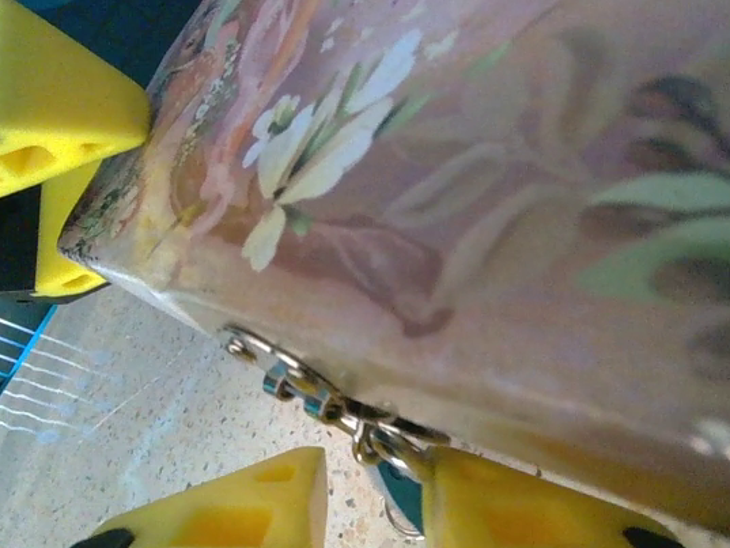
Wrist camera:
Q: Compare the depth of pixel (462,475) and pixel (110,335); which is closer to the camera?
A: Pixel (462,475)
Q: Estimate depth: pixel (61,328).
A: 465 mm
Q: Would pixel (336,185) be farther from the viewpoint than pixel (72,278)? Return a boolean.
A: False
Q: quick q: pixel (214,52) under 300 mm from the cam? Return a boolean.
A: True
Q: Estimate depth: pixel (331,146).
A: 68 mm
Q: How much is the distance from pixel (336,185) to pixel (462,475)?
A: 46 mm
